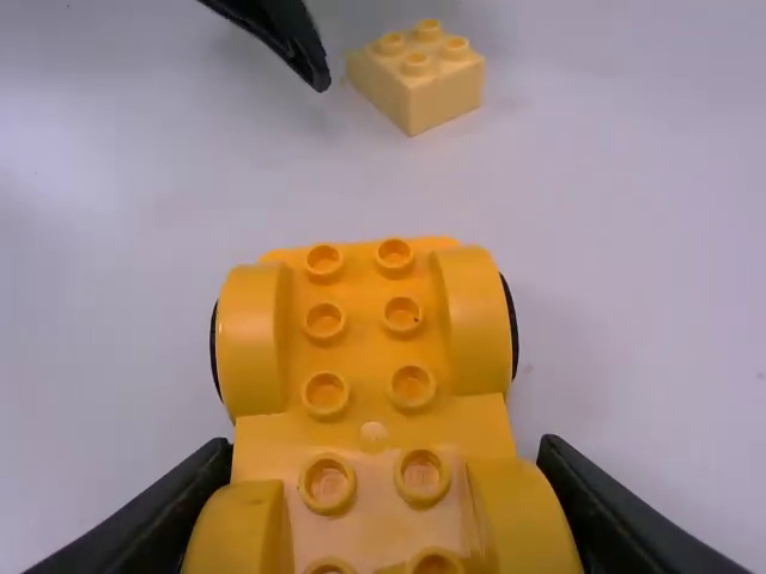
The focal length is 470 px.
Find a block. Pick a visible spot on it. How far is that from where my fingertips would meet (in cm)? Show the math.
Where the fingertips would meet: at (387, 464), depth ≈ 9.5 cm
Block: at (421, 77), depth ≈ 15.6 cm
Ahead = object depth - fingertip depth = 15.6 - 9.5 = 6.1 cm
Right of the fingertips ≈ 1.2 cm
Down from the fingertips ≈ -10.7 cm
Total distance = sqrt(ahead^2 + right^2 + down^2) = sqrt(6.1^2 + 1.2^2 + (-10.7)^2) = 12.4 cm
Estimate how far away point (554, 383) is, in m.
0.111
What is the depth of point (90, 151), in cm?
17.8
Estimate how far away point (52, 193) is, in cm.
16.5
